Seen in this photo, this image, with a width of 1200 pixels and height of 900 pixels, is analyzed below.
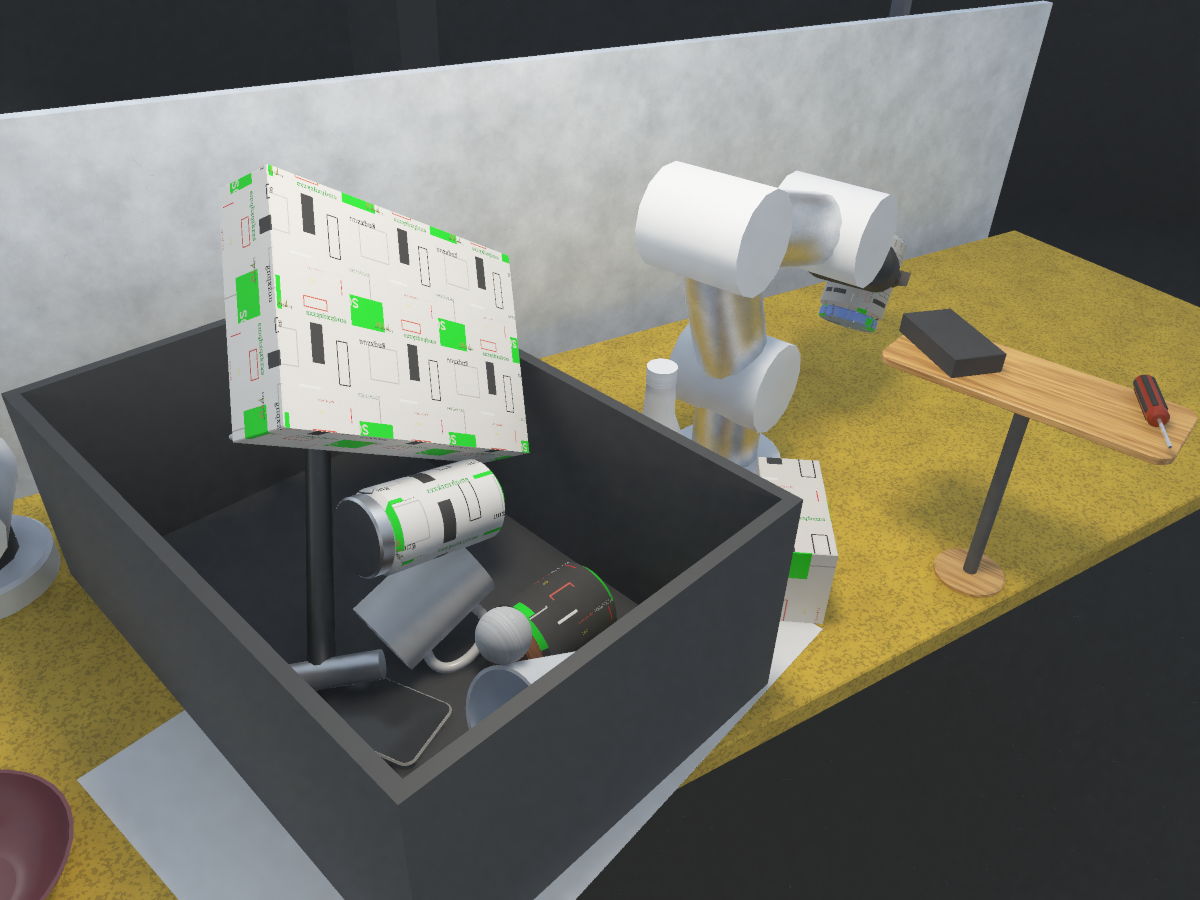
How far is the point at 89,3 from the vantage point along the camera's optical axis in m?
4.138

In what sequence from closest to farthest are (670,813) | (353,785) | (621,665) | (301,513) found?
1. (353,785)
2. (621,665)
3. (301,513)
4. (670,813)

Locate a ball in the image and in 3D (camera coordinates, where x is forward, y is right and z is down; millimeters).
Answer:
[503,635], at (695, -70, 135)

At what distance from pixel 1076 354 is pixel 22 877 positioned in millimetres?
1451

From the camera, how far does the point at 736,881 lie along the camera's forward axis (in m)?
1.536

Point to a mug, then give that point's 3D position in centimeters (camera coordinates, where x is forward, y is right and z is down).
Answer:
(427, 607), at (85.0, -15.4, 14.0)

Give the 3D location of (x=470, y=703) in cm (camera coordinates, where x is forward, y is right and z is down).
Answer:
(72.9, -9.9, 19.4)

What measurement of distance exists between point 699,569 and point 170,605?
0.403m

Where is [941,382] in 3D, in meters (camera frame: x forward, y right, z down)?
(0.897, 0.321, -0.063)

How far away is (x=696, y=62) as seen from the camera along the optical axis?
135.2 cm

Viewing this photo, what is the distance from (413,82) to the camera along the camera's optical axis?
1.153m

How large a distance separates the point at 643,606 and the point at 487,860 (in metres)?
0.198

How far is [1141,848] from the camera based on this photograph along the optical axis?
1.606m

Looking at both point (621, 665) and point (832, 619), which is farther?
point (832, 619)

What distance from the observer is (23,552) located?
96.6cm

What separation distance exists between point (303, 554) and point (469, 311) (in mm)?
346

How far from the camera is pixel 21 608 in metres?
0.944

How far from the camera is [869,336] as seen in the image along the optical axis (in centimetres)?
148.0

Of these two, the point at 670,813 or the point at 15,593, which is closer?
the point at 15,593
